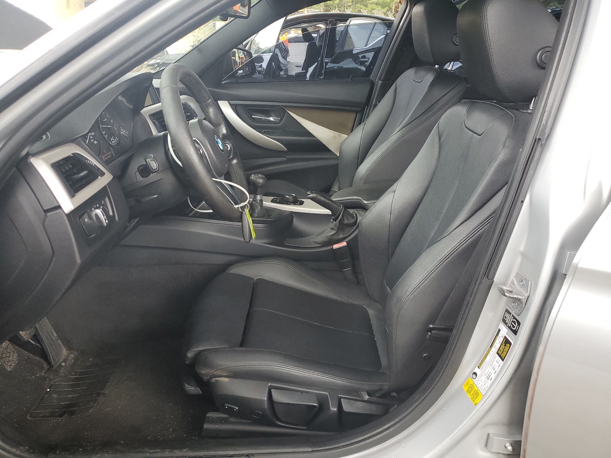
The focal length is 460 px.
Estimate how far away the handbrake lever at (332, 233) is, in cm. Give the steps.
Edges: (324, 194), (298, 246)
Actual size ≈ 18.0 cm
Size in pixels = sqrt((324 - 298)^2 + (246 - 194)^2) = 58 px
Distance = focal length * actual size / size in pixels = 460 * 18.0 / 58 = 142.8 cm
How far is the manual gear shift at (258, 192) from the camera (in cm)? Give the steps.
Edges: (258, 173), (258, 217)
Actual size ≈ 13.7 cm
Size in pixels = 217 - 173 = 44 px
Distance = focal length * actual size / size in pixels = 460 * 13.7 / 44 = 143.2 cm
